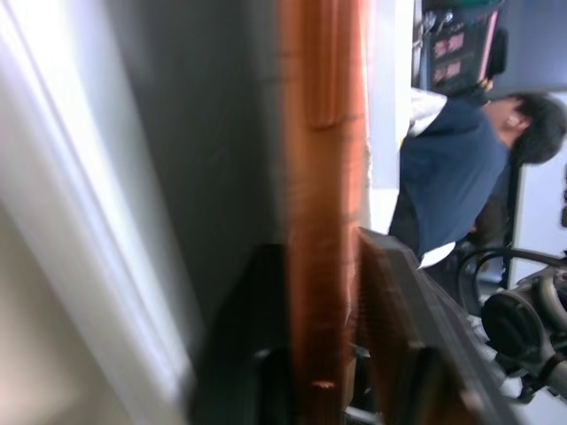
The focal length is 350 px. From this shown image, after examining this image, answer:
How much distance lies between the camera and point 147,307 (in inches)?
2.69

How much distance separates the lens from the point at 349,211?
0.188ft

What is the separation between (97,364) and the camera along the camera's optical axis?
67 millimetres

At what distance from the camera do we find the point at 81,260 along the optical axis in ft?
0.202

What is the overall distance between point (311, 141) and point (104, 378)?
61mm

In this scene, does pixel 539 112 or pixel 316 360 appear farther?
pixel 539 112

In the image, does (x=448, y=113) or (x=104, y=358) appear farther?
(x=448, y=113)

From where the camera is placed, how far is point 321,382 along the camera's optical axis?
0.063 metres

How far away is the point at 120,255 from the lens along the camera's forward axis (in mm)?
65

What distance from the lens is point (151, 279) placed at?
69mm

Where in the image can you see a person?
(452,177)

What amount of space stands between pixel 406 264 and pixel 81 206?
0.204ft

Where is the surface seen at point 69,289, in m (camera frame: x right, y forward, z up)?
(-0.038, 0.062, -0.014)

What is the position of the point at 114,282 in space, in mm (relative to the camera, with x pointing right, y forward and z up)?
(-31, 64, -13)

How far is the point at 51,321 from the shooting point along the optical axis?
62 millimetres

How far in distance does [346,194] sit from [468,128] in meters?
0.975

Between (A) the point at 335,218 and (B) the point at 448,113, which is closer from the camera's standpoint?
(A) the point at 335,218
